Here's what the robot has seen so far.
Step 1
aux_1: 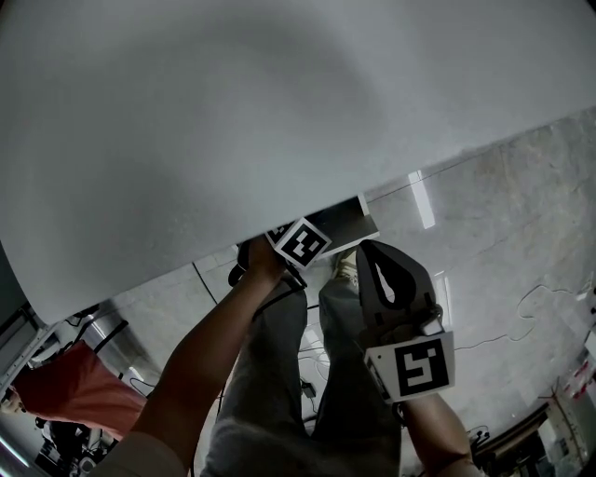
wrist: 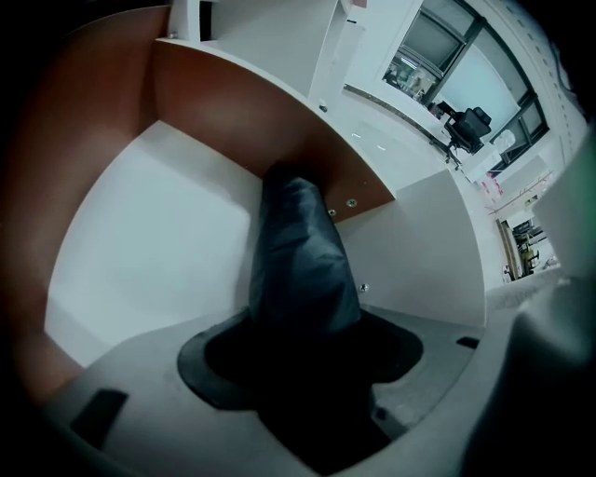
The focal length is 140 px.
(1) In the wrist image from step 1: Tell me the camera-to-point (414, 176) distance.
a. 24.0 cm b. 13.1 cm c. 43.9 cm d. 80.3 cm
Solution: d
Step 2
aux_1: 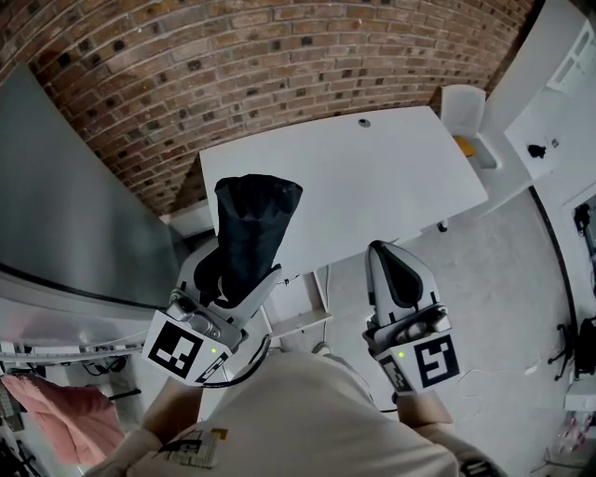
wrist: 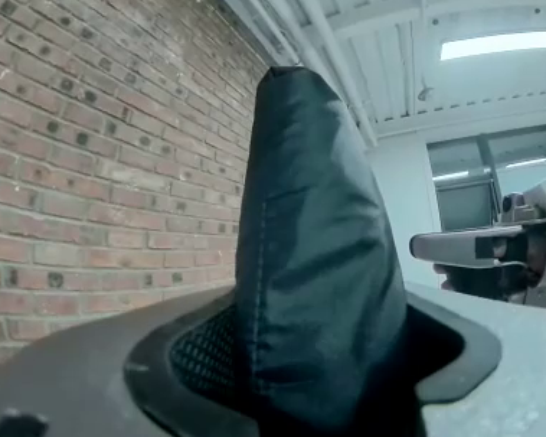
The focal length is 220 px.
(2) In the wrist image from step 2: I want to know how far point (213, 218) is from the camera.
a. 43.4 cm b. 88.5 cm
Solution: b
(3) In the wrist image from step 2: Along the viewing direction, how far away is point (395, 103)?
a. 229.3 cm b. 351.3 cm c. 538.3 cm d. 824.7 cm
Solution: a
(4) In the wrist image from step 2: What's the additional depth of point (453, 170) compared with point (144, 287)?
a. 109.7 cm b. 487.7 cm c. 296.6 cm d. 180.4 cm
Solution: d
